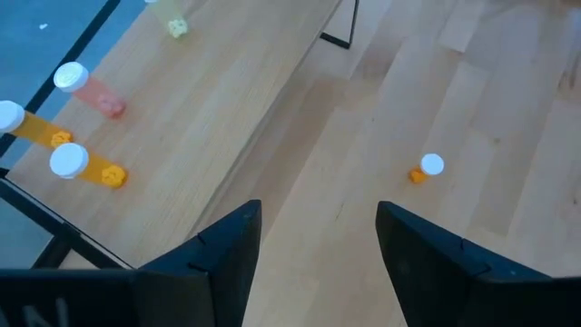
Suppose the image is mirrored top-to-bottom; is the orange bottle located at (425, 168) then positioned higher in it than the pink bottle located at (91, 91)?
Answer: yes
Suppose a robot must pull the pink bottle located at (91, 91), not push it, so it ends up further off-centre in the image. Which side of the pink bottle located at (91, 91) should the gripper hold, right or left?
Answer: left
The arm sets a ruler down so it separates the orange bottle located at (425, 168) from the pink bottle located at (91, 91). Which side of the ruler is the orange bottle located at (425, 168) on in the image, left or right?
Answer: right
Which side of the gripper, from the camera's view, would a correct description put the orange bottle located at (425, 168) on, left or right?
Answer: right
